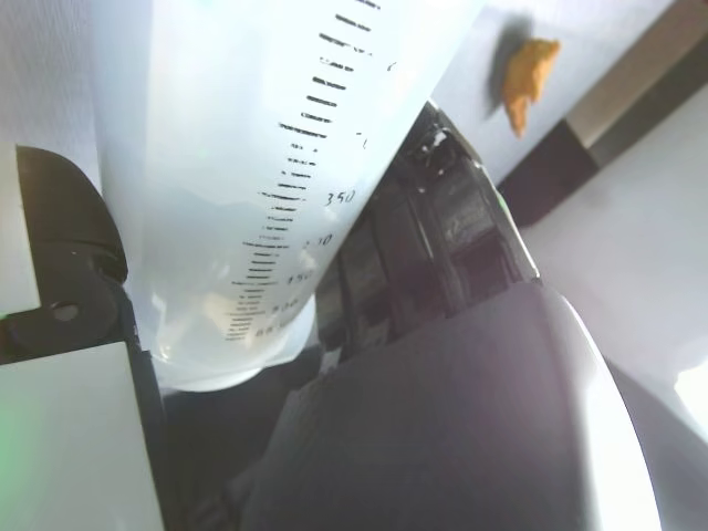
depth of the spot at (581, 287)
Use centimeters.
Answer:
54.4
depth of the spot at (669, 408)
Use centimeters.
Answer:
50.0
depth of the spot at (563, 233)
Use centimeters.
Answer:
53.7
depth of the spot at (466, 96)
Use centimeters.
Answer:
26.0
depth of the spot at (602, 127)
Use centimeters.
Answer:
39.9
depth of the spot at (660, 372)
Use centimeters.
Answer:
49.2
